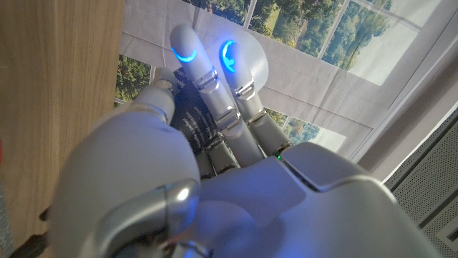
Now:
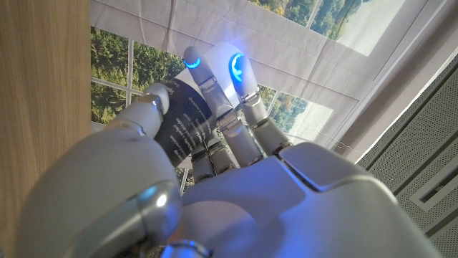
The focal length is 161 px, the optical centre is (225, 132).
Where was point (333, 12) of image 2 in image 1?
[344, 45]
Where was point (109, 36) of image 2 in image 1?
[134, 62]
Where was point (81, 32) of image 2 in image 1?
[110, 60]
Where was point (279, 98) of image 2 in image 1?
[290, 123]
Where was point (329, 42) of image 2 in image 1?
[341, 72]
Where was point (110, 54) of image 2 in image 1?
[133, 78]
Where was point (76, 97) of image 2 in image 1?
[100, 116]
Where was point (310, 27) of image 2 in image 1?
[322, 58]
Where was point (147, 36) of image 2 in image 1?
[168, 64]
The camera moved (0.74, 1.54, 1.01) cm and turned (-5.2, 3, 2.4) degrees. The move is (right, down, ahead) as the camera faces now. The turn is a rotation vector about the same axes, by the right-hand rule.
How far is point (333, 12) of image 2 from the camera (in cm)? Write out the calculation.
Match in image 1: (344, 45)
Lens distortion: small, but non-square pixels can throw off triangulation
Estimated depth ≈ 37.6 cm
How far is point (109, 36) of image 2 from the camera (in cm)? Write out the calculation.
Match in image 1: (134, 62)
Lens distortion: small, but non-square pixels can throw off triangulation
Estimated depth ≈ 37.0 cm
